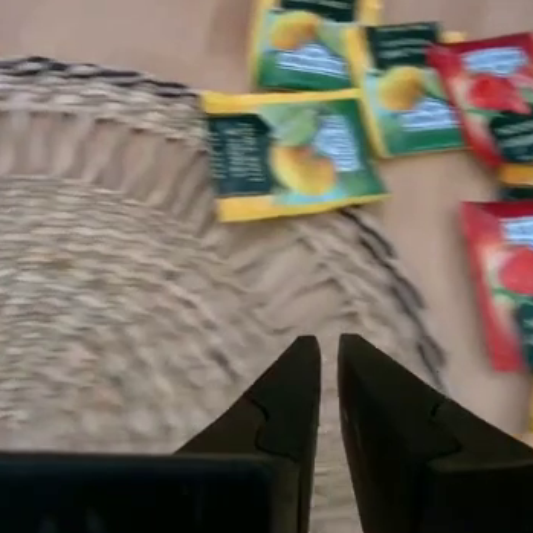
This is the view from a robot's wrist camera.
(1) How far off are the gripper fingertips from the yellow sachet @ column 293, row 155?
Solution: Approximately 13.7 centimeters.
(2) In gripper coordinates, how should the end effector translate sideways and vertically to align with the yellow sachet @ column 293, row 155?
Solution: 0.5 centimeters to the left, 3.0 centimeters up.
